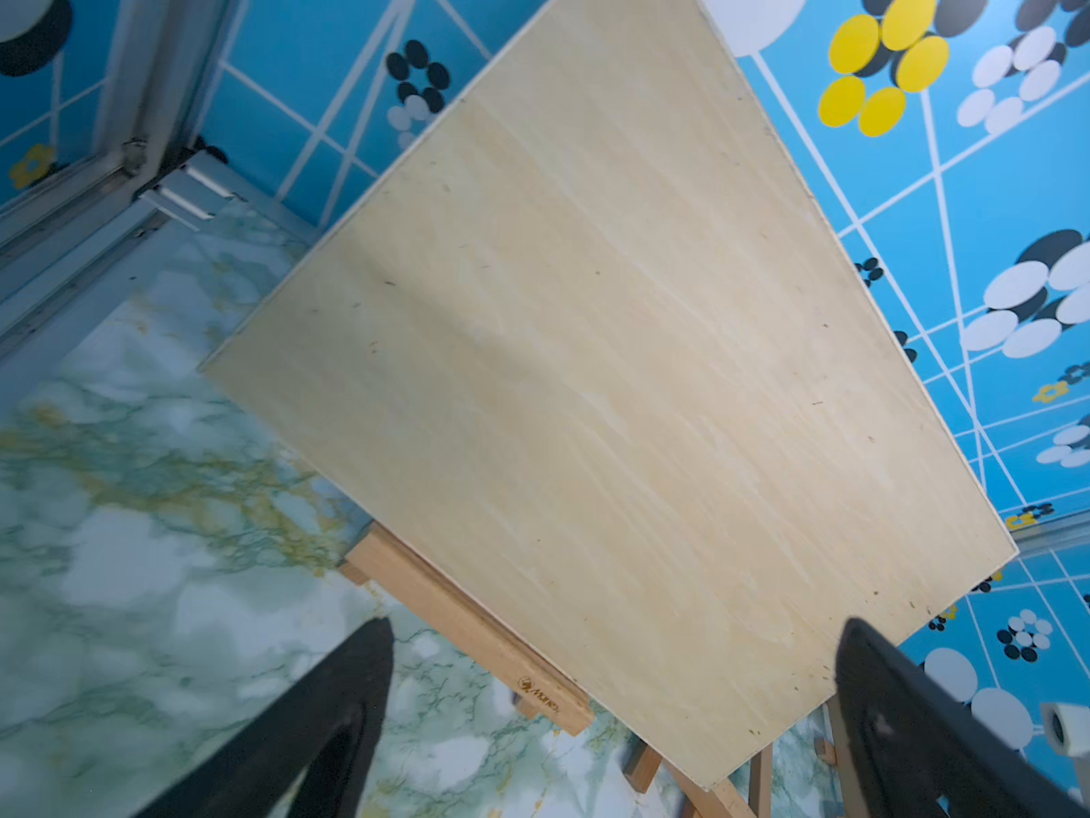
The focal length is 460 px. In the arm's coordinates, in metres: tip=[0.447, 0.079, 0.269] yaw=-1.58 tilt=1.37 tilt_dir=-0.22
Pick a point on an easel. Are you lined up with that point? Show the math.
Easel: at (381, 560)
Spot straight below the gripper: (215, 788)
Error right in the image ≈ 0.023 m
Error up in the image ≈ 0.099 m
Image right, in the arm's axes = (cos(yaw), sin(yaw)) = (cos(-1.58), sin(-1.58)) = (-0.009, -1.000)
Image up, in the arm's axes = (-sin(yaw), cos(yaw)) = (1.000, -0.009)
Move = error right × image right + error up × image up = 0.023 × (-0.009, -1.000) + 0.099 × (1.000, -0.009) = (0.099, -0.024) m
New position = tip + move = (0.447, 0.079) + (0.099, -0.024) = (0.546, 0.055) m
Distance to move = √(0.099² + (-0.024)²) = 0.102 m
Lined up (within 0.02 m)? 0.102 ≥ 0.02, so no
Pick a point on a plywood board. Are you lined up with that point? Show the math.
Plywood board: at (581, 359)
Spot straight below the gripper: (215, 788)
Error right in the image ≈ 0.036 m
Error up in the image ≈ 0.157 m
Image right, in the arm's axes = (cos(yaw), sin(yaw)) = (cos(-1.58), sin(-1.58)) = (-0.009, -1.000)
Image up, in the arm's axes = (-sin(yaw), cos(yaw)) = (1.000, -0.009)
Move = error right × image right + error up × image up = 0.036 × (-0.009, -1.000) + 0.157 × (1.000, -0.009) = (0.157, -0.037) m
New position = tip + move = (0.447, 0.079) + (0.157, -0.037) = (0.604, 0.042) m
Distance to move = √(0.157² + (-0.037)²) = 0.161 m
Lined up (within 0.02 m)? 0.161 ≥ 0.02, so no
